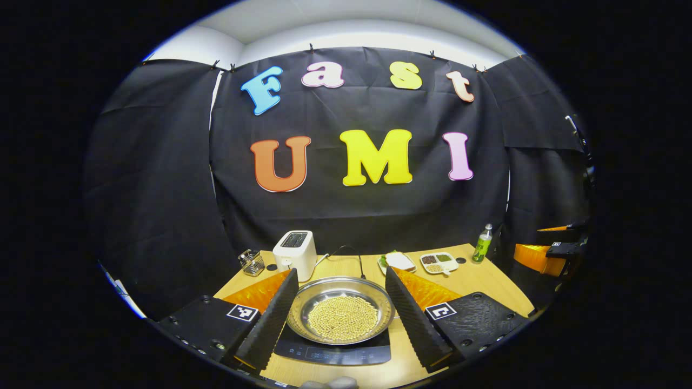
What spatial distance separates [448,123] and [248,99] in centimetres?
116.7

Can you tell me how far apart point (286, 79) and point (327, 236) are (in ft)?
3.440

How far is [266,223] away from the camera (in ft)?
2.787

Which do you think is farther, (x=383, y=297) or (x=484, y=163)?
(x=484, y=163)

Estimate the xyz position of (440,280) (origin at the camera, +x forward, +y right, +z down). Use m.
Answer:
(0.497, 0.357, 0.349)

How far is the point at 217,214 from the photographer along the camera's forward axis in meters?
0.771

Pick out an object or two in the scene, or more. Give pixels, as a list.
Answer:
- induction cooktop (335,354)
- wooden table (502,281)

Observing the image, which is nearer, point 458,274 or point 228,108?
point 458,274

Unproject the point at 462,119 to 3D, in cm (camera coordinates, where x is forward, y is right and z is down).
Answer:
(74.4, 69.7, -52.6)

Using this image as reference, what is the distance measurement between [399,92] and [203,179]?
118.5 centimetres

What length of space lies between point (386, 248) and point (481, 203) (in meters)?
0.660

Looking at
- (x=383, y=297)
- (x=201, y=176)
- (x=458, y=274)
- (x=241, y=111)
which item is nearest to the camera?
(x=383, y=297)

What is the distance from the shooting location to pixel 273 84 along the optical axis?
2.428 feet

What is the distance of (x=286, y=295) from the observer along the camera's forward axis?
0.349ft

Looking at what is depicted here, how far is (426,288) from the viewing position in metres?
0.099

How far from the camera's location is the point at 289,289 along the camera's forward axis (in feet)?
0.377

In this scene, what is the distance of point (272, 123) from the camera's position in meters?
0.787

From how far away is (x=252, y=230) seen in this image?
0.861m
